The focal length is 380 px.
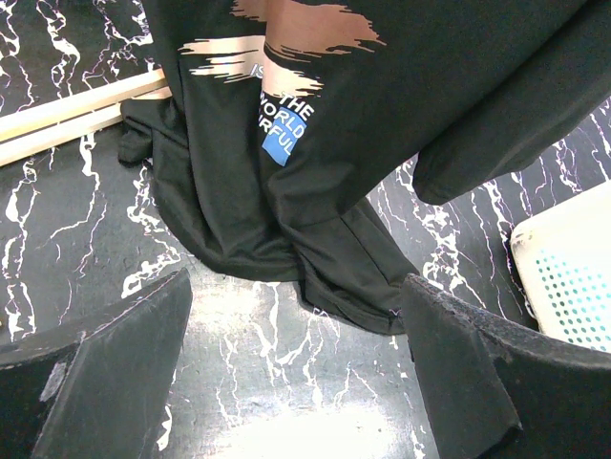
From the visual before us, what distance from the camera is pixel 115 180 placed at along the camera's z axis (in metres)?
0.36

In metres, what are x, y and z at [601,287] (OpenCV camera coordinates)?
(0.302, 0.055, 0.368)

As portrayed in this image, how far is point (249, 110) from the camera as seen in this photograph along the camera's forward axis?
370 mm

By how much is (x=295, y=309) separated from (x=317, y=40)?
240 millimetres

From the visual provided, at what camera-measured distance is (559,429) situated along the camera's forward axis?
59mm

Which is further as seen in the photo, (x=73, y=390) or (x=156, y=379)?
(x=156, y=379)

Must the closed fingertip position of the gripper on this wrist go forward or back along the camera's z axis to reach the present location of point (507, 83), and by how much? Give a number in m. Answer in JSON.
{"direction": "forward", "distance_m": 0.066}

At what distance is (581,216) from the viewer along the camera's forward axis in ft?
1.27

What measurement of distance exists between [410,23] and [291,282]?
0.813ft

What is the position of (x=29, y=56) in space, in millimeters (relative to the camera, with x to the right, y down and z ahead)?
(-276, -179, 378)

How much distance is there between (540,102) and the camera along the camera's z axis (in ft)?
0.68

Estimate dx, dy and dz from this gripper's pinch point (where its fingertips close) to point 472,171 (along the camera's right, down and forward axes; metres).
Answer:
(0.122, -0.061, 0.109)

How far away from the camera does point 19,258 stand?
0.32m

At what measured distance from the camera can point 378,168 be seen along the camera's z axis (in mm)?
318

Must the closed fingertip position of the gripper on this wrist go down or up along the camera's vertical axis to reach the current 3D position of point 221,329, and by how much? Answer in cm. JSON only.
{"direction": "down", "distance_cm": 7.1}

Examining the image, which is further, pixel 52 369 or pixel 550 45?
pixel 550 45

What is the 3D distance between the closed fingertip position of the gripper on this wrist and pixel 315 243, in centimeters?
21.8

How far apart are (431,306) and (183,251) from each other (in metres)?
0.29

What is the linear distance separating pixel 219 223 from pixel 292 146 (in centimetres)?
9.8

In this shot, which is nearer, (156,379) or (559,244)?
(156,379)

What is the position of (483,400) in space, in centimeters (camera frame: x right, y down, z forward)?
(4.0, 3.7, 8.1)

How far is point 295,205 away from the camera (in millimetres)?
355

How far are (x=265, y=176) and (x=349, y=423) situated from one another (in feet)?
0.81

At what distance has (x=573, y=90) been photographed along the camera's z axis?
0.20 m

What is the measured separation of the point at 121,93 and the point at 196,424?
1.005ft

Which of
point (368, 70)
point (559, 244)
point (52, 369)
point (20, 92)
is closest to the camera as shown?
point (52, 369)

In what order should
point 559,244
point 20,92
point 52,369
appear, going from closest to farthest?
1. point 52,369
2. point 20,92
3. point 559,244
